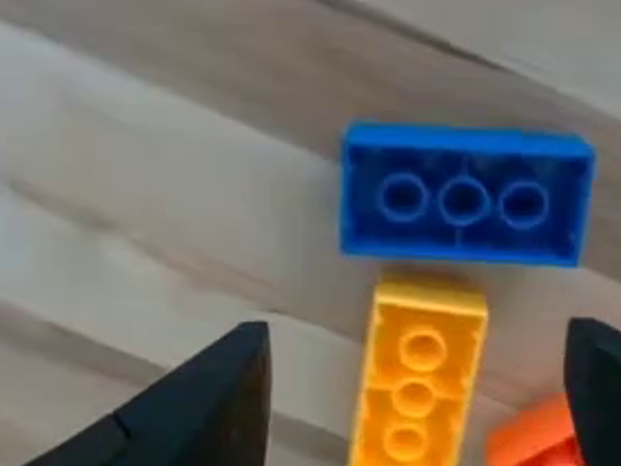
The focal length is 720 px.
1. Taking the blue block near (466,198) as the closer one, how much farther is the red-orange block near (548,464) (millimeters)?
32mm.
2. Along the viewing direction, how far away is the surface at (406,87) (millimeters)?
201mm.
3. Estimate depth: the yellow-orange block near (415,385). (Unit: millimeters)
210mm.
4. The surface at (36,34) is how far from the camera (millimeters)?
211mm.
